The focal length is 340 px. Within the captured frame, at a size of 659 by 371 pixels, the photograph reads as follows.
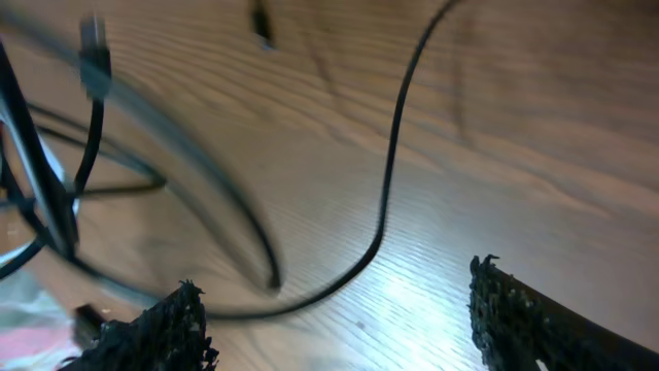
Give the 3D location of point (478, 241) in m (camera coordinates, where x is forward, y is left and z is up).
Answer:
(0.241, -0.110, -0.042)

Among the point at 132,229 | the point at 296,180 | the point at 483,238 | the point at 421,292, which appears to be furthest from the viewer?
the point at 132,229

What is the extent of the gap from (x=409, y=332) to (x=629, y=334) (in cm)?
13.9

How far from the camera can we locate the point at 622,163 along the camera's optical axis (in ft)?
0.643

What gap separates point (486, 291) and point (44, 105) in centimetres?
78.7

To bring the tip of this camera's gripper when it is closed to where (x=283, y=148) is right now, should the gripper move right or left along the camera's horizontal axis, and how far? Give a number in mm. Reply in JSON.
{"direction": "left", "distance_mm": 41}

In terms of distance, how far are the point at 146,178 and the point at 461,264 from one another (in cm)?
40.8

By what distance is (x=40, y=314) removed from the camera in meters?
0.869

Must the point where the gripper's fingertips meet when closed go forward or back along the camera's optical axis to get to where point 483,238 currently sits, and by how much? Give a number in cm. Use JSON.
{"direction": "forward", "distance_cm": 14.4}

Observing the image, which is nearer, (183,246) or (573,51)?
(573,51)

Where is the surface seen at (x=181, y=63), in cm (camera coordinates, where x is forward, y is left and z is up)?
(39.9, 17.4, 14.5)

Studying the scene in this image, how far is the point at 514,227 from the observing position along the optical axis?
0.747ft

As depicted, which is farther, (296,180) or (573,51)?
(296,180)

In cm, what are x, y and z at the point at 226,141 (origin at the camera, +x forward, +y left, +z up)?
(36.8, 11.0, 4.6)

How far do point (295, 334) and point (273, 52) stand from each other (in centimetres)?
28.2

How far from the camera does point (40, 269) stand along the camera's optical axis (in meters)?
0.679

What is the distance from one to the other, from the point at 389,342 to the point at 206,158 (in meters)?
0.274

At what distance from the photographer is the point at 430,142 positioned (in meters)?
0.253

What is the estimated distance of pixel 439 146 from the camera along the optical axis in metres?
0.250

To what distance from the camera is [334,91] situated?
294 millimetres

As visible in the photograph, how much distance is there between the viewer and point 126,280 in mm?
502

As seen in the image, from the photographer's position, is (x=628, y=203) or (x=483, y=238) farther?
(x=483, y=238)

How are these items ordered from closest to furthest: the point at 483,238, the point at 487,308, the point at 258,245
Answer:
the point at 487,308, the point at 483,238, the point at 258,245

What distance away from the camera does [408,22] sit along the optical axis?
25.6cm

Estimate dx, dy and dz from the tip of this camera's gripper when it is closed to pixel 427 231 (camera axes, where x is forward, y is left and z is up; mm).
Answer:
(165, -79, -2)

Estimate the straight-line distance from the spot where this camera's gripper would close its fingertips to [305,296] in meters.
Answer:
0.244

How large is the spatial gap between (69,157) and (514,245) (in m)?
0.675
